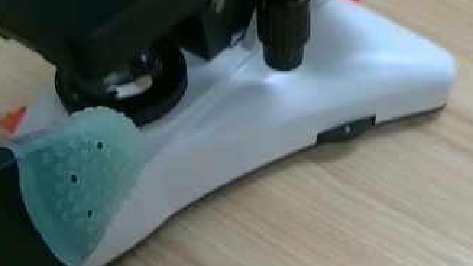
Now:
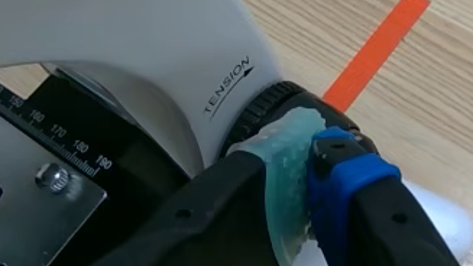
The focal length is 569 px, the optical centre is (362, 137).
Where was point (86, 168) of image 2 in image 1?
out of view
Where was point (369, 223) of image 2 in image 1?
on the gripper
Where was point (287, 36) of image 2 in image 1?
out of view
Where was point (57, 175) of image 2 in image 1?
out of view
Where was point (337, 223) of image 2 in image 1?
on the gripper
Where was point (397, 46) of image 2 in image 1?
out of view
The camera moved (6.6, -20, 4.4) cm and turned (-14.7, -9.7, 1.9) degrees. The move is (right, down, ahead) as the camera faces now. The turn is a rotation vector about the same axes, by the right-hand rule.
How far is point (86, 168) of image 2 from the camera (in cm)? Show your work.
Same point in image 1: out of view, so can't triangulate
Estimated depth ≈ 17.1 cm
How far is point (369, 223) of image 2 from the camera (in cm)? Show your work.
Same point in image 1: it moves with the camera, so can't triangulate
Estimated depth ≈ 9.0 cm
